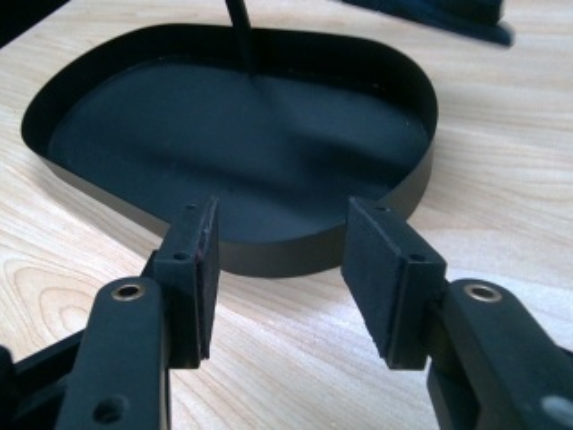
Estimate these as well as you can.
The depth gap between point (457, 221) and the farther point (29, 197) is 76 mm.
The depth gap between point (72, 248) and the farther point (6, 203) is 41 mm.
The depth gap between point (398, 190) and the farther point (224, 160) is 74 mm.
The z-distance from the camera to point (378, 289) is 87 mm.
distance from point (224, 160) to point (29, 197) is roughly 146 mm
A string stretched from point (378, 289) to point (6, 203) would measure 280 mm.
